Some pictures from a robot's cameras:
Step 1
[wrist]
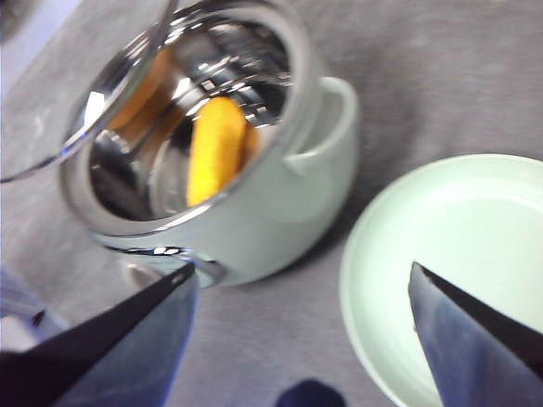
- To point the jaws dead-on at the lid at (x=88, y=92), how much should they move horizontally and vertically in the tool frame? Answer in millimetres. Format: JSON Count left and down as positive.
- {"left_mm": 206, "down_mm": -16}
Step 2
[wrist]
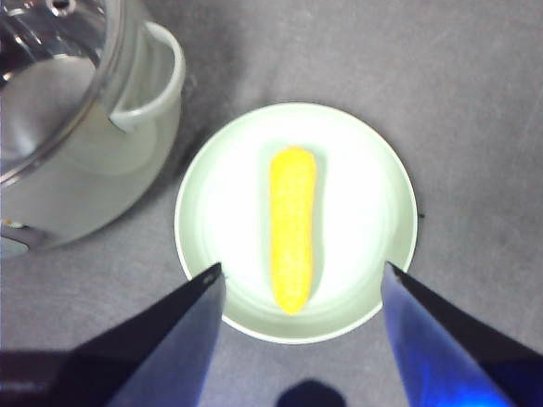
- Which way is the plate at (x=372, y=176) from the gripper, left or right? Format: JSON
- {"estimate": "right"}
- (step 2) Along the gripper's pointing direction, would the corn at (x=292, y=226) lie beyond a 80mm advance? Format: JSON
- {"estimate": true}
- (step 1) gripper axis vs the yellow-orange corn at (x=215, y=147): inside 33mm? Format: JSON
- {"estimate": false}
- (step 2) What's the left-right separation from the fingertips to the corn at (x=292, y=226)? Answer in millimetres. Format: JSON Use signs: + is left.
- {"left_mm": 9}
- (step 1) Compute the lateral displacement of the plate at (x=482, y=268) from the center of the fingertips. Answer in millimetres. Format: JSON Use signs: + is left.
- {"left_mm": -132}
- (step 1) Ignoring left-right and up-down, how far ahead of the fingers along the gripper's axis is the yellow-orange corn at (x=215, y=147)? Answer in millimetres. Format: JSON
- {"estimate_mm": 244}
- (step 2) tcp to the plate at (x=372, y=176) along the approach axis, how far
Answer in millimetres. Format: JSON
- {"estimate_mm": 236}
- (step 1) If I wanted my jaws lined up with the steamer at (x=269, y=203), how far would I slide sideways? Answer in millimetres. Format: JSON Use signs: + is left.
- {"left_mm": 24}
